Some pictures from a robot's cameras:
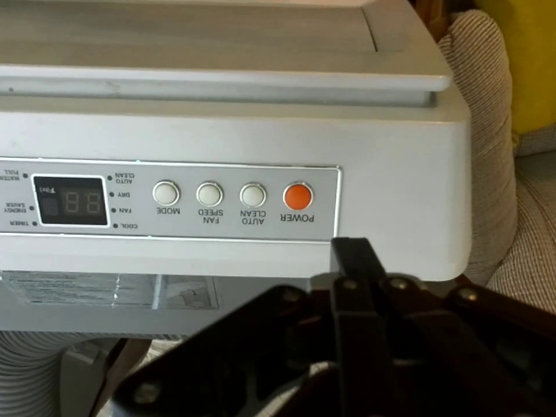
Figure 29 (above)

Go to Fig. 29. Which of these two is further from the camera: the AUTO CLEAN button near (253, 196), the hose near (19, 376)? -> the hose
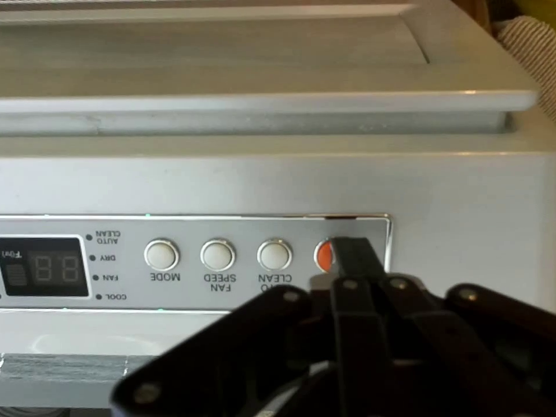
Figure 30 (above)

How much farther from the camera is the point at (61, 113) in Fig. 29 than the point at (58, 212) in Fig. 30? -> 4.7 centimeters
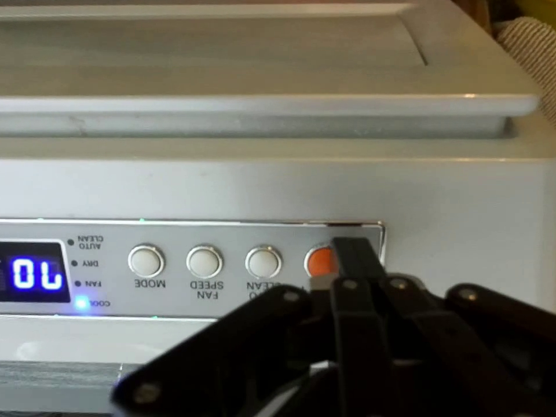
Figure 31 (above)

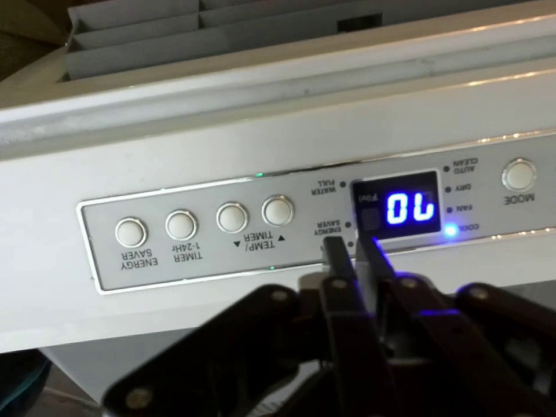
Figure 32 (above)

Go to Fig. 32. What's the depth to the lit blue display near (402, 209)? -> 20.6 centimeters
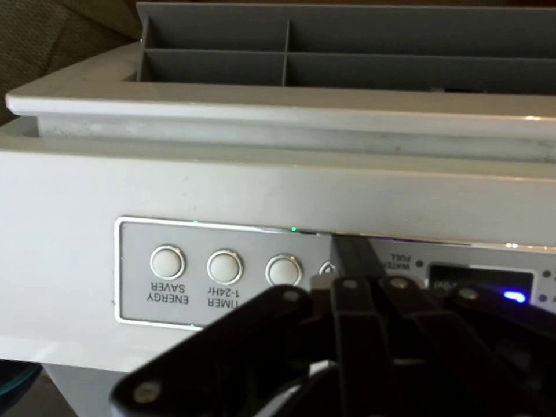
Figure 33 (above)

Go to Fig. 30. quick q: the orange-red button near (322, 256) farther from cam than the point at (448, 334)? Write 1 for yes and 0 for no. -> 1
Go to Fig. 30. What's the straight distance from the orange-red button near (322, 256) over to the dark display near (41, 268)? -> 13.1 centimeters
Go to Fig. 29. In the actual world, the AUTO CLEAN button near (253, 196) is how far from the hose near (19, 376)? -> 64.5 centimeters
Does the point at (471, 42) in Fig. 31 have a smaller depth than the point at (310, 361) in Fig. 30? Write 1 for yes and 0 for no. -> 0
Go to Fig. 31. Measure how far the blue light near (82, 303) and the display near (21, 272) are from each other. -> 3.0 centimeters
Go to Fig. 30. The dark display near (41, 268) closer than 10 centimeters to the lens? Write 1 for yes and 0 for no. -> 0
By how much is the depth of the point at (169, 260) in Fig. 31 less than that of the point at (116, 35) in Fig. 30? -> 7.3 centimeters
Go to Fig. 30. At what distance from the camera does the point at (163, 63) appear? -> 21.8 centimeters
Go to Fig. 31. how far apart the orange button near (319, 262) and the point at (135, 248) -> 8.0 centimeters
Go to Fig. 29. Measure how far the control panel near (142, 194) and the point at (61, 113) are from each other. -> 6.2 centimeters
